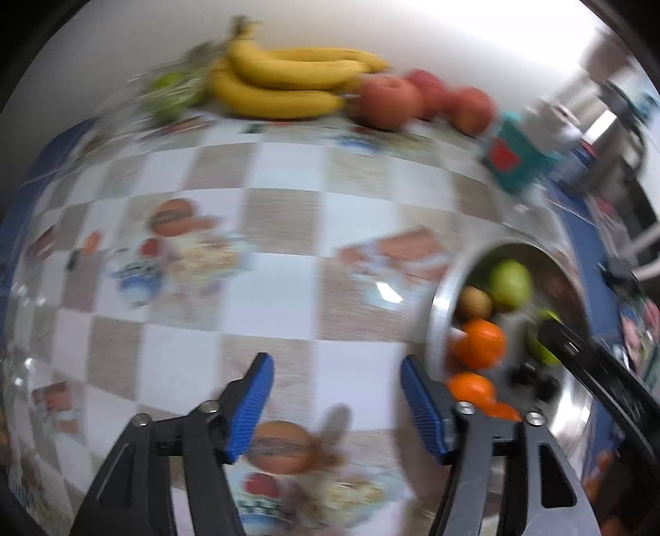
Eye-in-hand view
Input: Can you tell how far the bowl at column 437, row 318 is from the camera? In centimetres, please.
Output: 14.8 centimetres.
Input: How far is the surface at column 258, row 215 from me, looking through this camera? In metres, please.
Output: 0.189 metres.
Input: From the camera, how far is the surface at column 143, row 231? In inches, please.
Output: 6.8 inches.
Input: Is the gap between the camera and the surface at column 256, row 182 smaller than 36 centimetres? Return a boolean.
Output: True
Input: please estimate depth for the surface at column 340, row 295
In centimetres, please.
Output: 17.8 centimetres.
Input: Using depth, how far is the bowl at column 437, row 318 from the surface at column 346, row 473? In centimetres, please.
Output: 12.0 centimetres.
